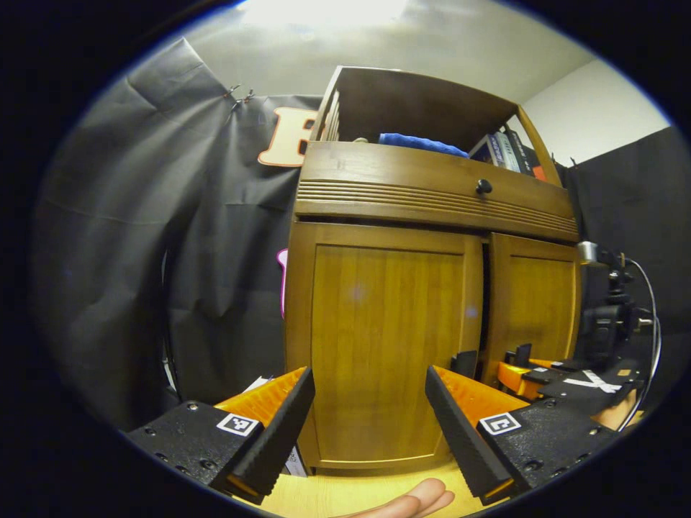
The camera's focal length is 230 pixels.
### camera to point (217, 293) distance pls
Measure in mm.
About 525 millimetres

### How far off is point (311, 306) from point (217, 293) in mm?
About 388 millimetres

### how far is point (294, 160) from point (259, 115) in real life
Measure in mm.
About 291 millimetres

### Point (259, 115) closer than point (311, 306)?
No

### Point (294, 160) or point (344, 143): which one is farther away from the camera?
Point (294, 160)

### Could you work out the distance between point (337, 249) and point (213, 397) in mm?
About 646 millimetres

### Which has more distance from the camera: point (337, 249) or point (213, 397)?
Point (213, 397)

